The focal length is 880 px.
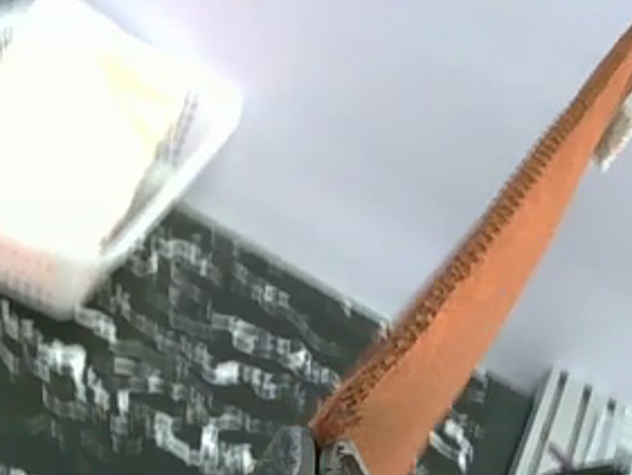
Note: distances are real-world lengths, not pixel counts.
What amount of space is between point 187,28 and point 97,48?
9.4cm

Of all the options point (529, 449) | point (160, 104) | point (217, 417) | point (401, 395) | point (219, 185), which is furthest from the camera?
point (219, 185)

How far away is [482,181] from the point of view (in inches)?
35.05

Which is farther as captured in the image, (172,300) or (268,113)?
(268,113)

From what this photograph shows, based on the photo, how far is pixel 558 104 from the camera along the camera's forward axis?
0.829 meters

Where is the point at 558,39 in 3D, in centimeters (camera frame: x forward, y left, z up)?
(80.2, -21.7, 17.4)

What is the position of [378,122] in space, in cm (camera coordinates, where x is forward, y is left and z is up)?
(90.6, -6.4, 11.4)

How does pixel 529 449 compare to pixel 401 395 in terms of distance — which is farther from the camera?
pixel 529 449

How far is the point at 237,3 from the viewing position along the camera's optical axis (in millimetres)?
908

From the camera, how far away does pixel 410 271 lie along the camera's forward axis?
966mm

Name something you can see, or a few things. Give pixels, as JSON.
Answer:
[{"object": "little white tag", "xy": [624, 136]}]

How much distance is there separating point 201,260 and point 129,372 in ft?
0.590

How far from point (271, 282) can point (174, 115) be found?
0.648 ft

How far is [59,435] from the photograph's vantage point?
675 mm

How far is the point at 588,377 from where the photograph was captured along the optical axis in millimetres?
945

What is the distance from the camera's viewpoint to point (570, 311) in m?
0.919

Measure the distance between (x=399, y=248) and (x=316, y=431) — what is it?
0.823 m

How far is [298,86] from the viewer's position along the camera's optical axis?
922mm
